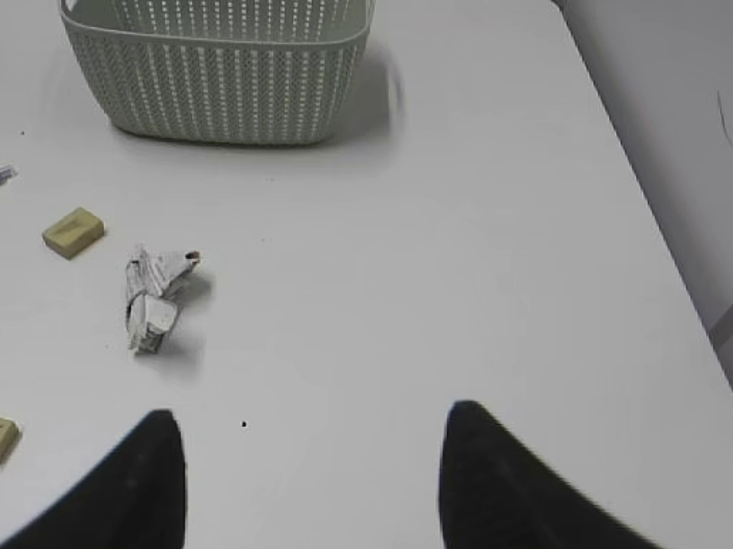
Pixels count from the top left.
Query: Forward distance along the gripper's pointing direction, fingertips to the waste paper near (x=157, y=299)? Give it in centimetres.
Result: Approx. 25.7 centimeters
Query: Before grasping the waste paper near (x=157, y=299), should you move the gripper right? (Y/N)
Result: N
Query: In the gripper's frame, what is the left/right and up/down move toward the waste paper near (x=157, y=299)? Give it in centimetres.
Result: Left by 8.3 centimeters, down by 7.9 centimeters
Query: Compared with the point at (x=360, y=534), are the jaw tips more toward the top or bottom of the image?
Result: Top
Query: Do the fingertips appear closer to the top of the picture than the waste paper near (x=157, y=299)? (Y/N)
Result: N
